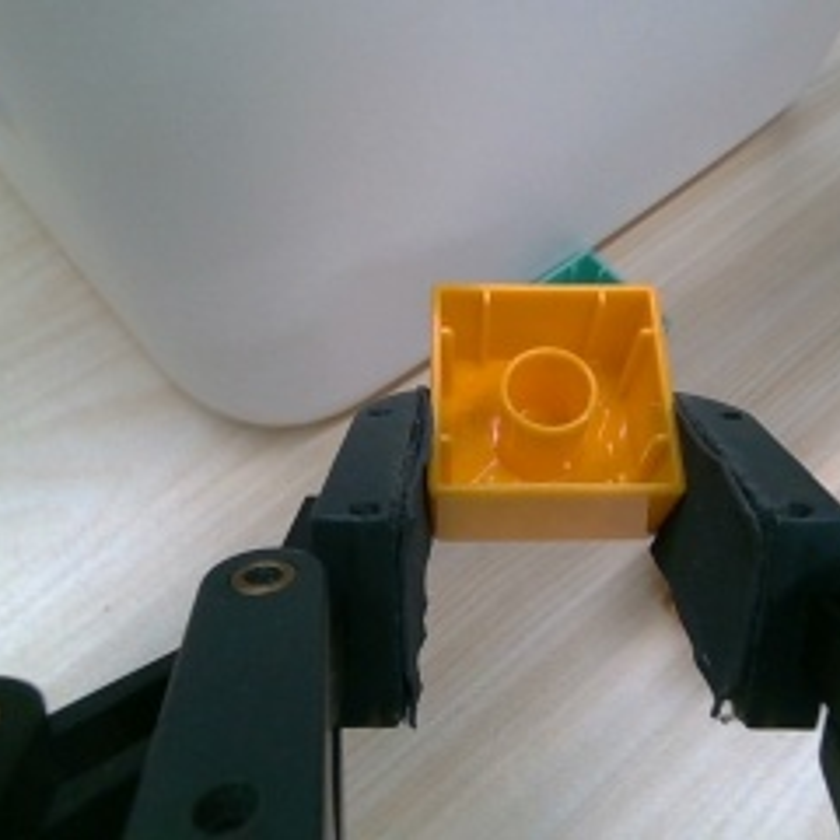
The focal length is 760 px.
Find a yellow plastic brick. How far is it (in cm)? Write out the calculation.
Location: (554, 460)
Opposite edges: (556, 288), (556, 537)
Size in the image = 537 - 288 = 249 px
Physical size: about 3.1 cm
Depth = focal length * physical size / size in the image = 760 * 3.1 / 249 = 9.5 cm
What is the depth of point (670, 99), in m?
0.18
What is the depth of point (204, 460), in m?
0.19
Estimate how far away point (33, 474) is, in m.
0.19
